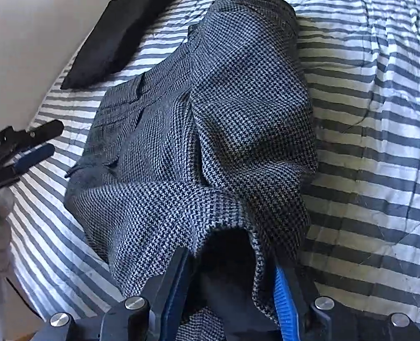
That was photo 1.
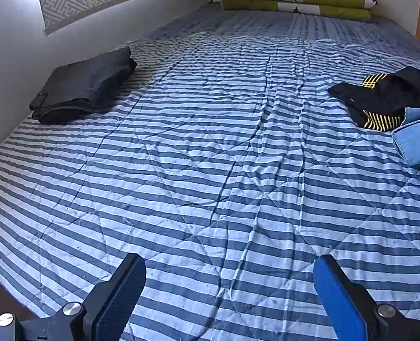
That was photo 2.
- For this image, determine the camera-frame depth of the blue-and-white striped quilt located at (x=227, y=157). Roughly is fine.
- ~37 cm
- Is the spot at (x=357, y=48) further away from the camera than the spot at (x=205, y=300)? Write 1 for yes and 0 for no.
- 1
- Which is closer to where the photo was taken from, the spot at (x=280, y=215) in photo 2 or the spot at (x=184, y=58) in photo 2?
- the spot at (x=280, y=215) in photo 2
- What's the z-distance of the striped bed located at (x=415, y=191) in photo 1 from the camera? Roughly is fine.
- ~17 cm
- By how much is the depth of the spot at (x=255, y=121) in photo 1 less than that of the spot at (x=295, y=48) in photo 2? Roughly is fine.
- 50 cm
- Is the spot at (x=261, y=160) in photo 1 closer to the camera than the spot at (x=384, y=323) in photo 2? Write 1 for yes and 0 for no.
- 0
